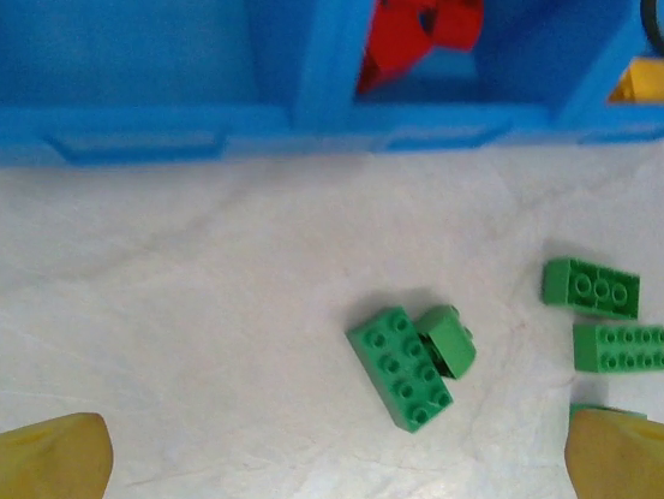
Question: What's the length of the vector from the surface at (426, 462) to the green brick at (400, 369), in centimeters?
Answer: I'd say 6.6 centimeters.

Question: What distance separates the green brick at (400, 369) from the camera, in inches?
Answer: It's 10.0 inches away.

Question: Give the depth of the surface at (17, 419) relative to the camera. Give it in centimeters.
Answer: Its depth is about 21.2 centimeters.

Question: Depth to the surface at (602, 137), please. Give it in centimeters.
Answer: Depth: 31.3 centimeters.

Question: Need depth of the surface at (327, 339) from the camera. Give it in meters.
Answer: Depth: 0.265 meters.

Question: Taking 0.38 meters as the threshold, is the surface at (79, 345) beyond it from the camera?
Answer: No

